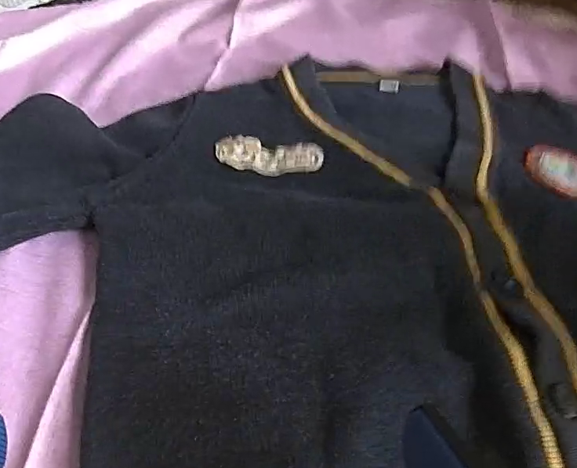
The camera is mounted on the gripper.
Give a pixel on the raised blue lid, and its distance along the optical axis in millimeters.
No raised blue lid visible
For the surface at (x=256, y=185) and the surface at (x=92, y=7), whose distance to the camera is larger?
The surface at (x=92, y=7)
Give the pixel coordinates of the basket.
Not found
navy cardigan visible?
Yes
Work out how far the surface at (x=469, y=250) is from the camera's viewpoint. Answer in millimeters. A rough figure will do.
Roughly 202 mm
